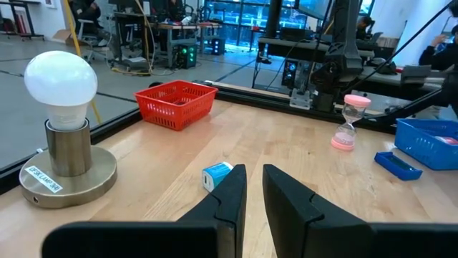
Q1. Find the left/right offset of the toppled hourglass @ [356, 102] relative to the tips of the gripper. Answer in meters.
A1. right 0.209 m

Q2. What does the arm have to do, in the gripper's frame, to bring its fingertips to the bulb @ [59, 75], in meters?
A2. left 0.165 m, then up 0.032 m, then forward 0.115 m

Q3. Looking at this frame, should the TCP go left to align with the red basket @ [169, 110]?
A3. yes

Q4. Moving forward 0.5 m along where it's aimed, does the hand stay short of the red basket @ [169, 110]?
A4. no

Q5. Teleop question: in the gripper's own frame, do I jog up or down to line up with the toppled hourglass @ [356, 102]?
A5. down

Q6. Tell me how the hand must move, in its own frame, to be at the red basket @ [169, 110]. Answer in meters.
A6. left 0.124 m, then down 0.053 m, then forward 0.312 m

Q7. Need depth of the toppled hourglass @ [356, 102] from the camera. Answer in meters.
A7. 0.403 m

